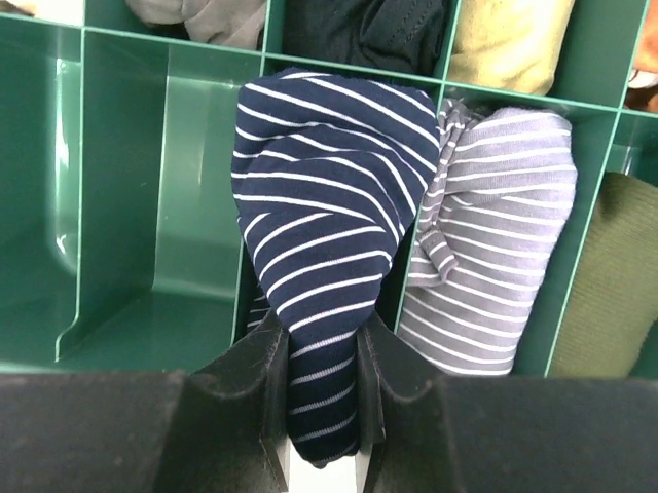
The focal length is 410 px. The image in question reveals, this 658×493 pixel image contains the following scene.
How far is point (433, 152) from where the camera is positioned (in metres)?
0.122

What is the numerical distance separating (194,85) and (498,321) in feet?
0.570

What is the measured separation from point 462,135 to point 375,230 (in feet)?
0.202

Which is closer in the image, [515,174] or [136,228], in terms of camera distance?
[515,174]

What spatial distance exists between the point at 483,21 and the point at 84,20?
0.138 metres

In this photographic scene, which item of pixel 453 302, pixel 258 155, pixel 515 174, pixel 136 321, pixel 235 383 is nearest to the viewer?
pixel 235 383

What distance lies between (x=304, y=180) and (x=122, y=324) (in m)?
0.124

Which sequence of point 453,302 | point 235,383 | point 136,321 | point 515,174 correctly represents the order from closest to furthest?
point 235,383, point 515,174, point 453,302, point 136,321

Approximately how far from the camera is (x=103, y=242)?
16.0 cm

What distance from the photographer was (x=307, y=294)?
103mm

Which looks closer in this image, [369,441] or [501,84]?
[369,441]

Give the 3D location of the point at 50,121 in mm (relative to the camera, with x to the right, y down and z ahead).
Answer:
(-137, -64, 197)

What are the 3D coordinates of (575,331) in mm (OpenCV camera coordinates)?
(100, 33, 162)

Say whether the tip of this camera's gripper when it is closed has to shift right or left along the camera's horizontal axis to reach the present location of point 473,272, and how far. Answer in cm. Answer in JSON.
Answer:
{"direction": "right", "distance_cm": 5.7}

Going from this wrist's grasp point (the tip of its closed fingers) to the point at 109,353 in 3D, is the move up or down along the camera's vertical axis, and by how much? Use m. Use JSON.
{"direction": "down", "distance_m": 0.022}

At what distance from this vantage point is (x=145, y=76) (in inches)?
6.77

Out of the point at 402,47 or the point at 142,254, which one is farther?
the point at 142,254

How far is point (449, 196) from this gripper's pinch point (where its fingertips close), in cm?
6.3

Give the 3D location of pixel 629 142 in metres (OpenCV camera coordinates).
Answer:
(0.138, -0.050, 0.183)

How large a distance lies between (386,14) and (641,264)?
0.434 feet

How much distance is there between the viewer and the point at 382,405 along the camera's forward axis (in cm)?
5.9

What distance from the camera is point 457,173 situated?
14.8 cm

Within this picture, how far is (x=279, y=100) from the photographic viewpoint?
0.115 metres

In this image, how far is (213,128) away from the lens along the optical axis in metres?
0.200

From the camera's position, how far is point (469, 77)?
15.1cm

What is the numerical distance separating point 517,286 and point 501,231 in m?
0.022

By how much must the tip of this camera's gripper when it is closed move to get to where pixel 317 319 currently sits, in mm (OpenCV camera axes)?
(-2, -2, -48)
